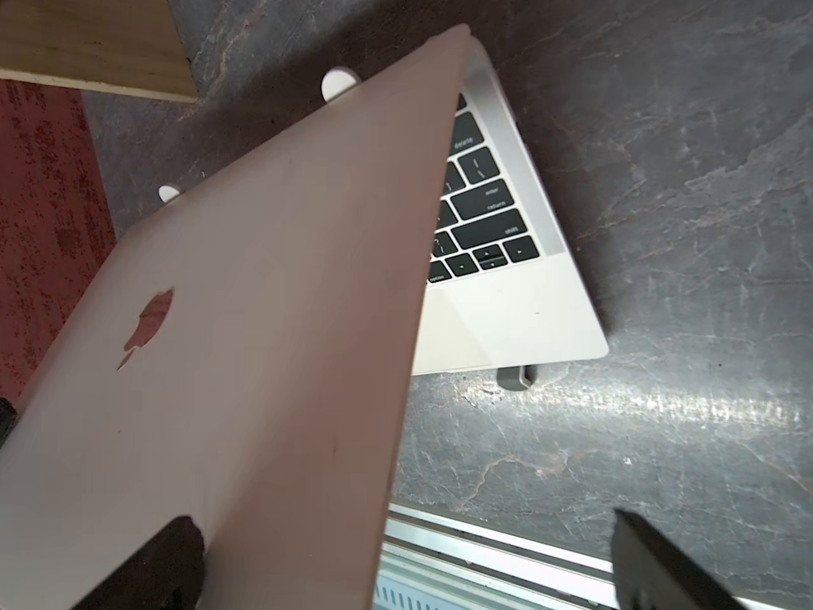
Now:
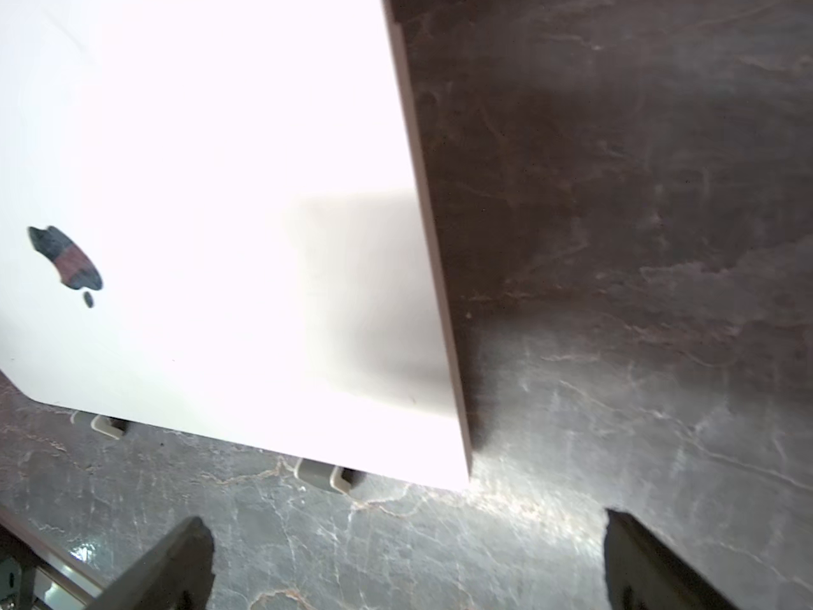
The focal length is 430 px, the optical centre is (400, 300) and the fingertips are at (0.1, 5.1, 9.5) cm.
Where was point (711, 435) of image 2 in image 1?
[759, 270]
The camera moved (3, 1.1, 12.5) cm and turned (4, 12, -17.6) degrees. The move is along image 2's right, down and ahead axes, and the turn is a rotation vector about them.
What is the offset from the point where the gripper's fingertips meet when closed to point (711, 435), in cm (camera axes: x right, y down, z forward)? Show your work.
Same point in image 1: (759, 270)
Lens distortion: small
With the camera's turn undone = (759, 270) rotated by (-4, -12, 17.6) degrees = (619, 385)
Disparity in x = 619 - 711 = -92 px
Pixels from centre = 619 - 400 = 219 px
Depth = (focal length * move right - pixels from centre * move ahead) / disparity = (430 * 3 - 219 * 12.5) / (-92) = (1290 - 2737.5) / (-92) = -1447.5 / (-92) = 15.7 cm
Right of the camera: about 11.4 cm
Down from the camera: about 4.6 cm
From the fingertips = (right, down, depth) - fingertips = (11.4, 4.6, 15.7) - (0.1, 5.1, 9.5) = (11.3, -0.5, 6.2) cm
Between the fingers? no
